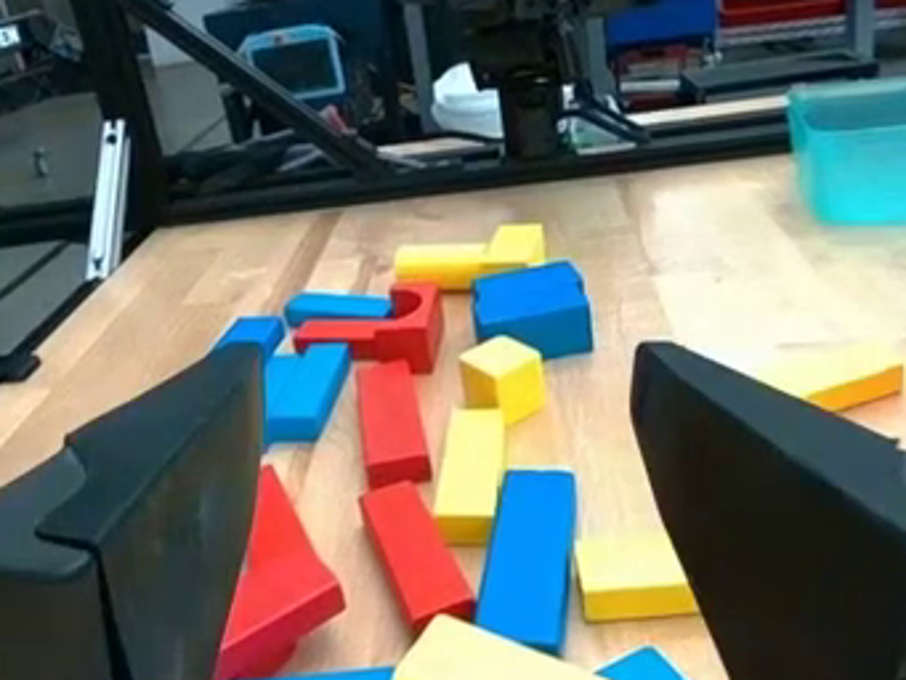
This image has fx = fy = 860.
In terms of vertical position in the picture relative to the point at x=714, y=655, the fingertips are further up.
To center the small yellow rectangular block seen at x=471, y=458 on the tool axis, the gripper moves 3.0 centimetres to the right and 17.1 centimetres down.
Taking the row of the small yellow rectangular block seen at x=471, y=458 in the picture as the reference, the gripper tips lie above it.
